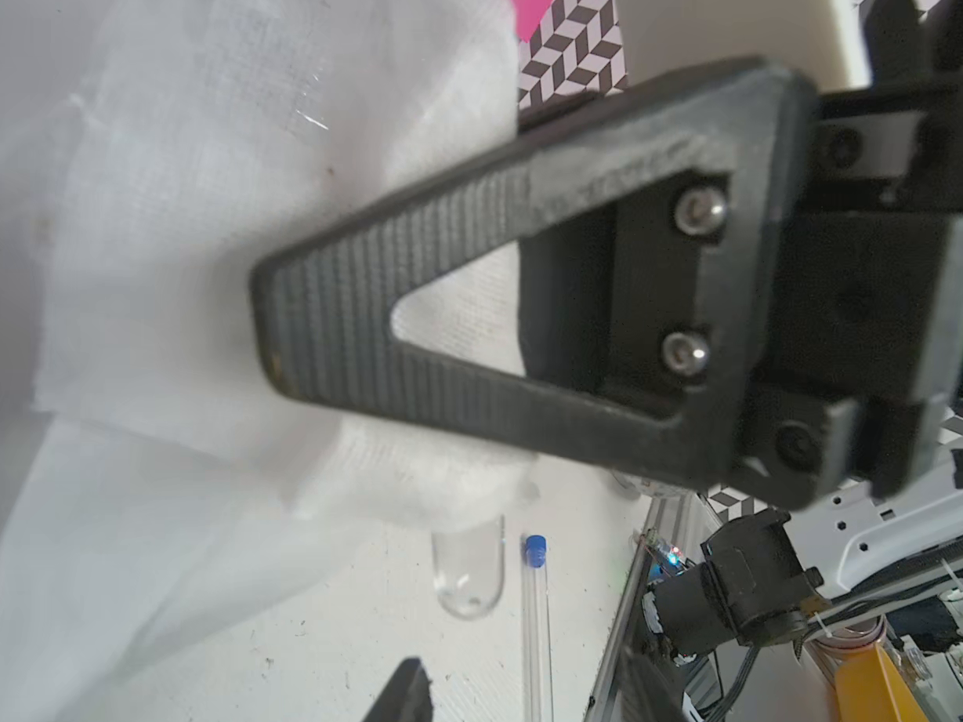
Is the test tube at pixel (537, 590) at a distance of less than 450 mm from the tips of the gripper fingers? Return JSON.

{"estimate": true}

